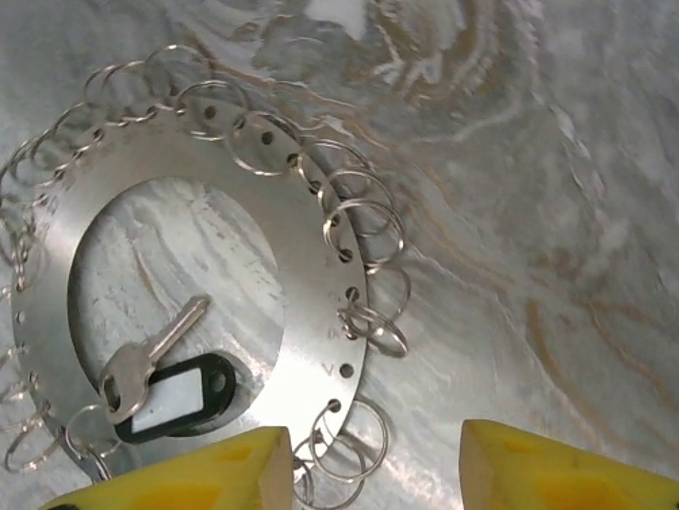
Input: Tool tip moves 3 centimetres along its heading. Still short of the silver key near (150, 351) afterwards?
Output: yes
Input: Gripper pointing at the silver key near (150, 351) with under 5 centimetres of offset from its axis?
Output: no
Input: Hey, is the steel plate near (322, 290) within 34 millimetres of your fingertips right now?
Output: no
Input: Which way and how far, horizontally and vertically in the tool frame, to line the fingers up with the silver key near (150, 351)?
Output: 7.7 centimetres left, 3.7 centimetres down
